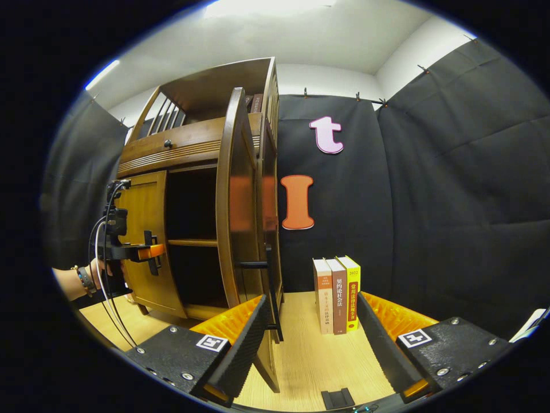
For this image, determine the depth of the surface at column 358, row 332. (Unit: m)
0.415 metres
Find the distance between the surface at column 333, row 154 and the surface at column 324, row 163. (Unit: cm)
9.9 centimetres
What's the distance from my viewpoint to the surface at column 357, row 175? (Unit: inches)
38.7 inches
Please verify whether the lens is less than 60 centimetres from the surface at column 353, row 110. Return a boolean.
False
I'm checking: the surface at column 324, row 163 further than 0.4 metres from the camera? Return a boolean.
True
